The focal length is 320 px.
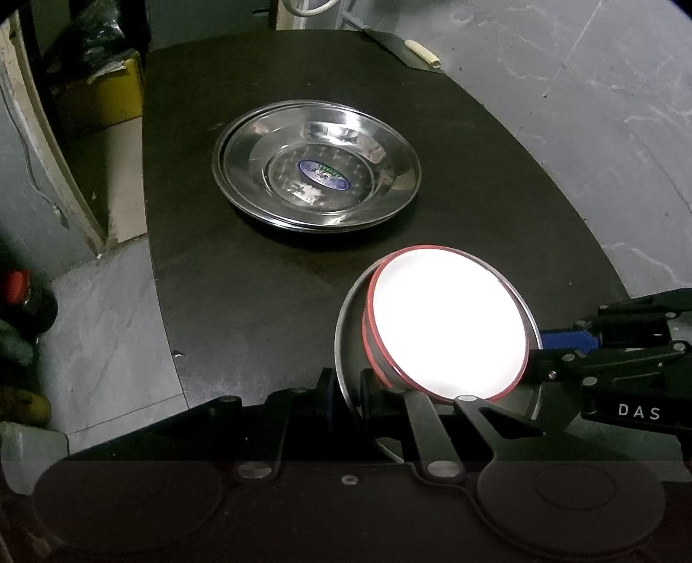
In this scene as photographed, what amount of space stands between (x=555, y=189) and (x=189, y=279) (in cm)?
45.4

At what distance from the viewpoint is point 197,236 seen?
222mm

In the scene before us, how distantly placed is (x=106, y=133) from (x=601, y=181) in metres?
2.00

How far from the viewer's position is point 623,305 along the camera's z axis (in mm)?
159

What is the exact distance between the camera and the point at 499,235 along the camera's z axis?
0.29 metres

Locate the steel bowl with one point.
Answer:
(346, 347)

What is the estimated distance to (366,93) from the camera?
36.4 centimetres

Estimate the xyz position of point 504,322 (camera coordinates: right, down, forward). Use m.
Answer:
(0.079, 0.013, 0.154)

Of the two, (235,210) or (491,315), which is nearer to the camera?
(491,315)

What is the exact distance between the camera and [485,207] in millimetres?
307

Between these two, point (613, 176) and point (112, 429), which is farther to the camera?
point (112, 429)

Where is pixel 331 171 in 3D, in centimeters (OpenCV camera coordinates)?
(-1.7, -10.7, 26.2)

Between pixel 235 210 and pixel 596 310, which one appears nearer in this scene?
pixel 235 210

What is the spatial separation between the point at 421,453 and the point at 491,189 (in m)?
0.33

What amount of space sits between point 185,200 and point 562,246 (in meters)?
0.39

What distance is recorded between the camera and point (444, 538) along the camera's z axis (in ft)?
0.13

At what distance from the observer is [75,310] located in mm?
845

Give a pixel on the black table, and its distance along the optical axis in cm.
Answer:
[498, 173], 34.5 cm

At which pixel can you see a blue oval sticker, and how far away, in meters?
(323, 175), 0.259 meters

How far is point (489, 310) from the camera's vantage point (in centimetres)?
15.6
